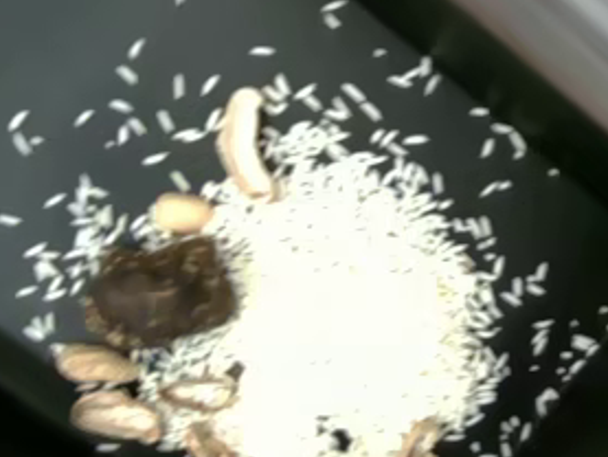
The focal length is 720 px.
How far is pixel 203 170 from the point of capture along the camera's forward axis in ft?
0.756

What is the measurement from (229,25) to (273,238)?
0.065 metres

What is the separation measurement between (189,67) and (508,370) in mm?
139

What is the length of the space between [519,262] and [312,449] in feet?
0.304

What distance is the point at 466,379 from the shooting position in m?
0.231

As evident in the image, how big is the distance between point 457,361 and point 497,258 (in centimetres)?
3.7

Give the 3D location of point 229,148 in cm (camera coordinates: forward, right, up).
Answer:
(22.6, -2.1, 2.4)

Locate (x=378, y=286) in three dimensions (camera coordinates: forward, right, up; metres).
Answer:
(0.229, 0.024, -0.019)

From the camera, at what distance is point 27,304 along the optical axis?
241 mm

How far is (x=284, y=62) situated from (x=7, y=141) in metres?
0.086

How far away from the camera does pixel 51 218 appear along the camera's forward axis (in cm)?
23.7

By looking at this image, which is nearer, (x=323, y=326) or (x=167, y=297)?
(x=167, y=297)

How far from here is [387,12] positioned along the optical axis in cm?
21.7

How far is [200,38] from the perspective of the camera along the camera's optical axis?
0.743 ft

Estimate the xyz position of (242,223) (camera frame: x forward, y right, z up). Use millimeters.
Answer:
(231, -18, 1)

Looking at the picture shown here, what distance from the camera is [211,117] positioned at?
0.229m

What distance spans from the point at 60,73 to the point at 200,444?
122mm

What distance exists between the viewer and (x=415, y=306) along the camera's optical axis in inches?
9.01

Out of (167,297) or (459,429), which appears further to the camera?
(459,429)

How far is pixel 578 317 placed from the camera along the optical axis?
22.7cm
